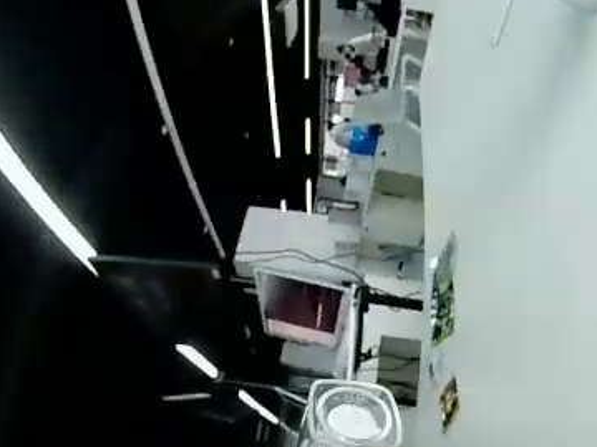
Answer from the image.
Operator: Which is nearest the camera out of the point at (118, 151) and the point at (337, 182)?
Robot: Checking the point at (118, 151) against the point at (337, 182), the one with less depth is the point at (118, 151).
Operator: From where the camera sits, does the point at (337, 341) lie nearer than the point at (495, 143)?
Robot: No
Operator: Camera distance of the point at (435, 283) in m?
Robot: In camera coordinates, the point at (435, 283) has a depth of 0.56 metres.
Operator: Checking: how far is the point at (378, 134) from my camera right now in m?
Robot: From where the picture was taken, the point at (378, 134) is about 2.84 metres away.
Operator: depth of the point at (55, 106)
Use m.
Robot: Measured from the camera, the point at (55, 106) is 1.93 metres away.
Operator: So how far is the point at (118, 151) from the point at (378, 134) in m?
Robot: In the real scene, the point at (118, 151) and the point at (378, 134) are separated by 2.16 metres, point to point.
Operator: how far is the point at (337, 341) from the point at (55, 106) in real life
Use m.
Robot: The distance of the point at (55, 106) from the point at (337, 341) is about 2.38 metres.
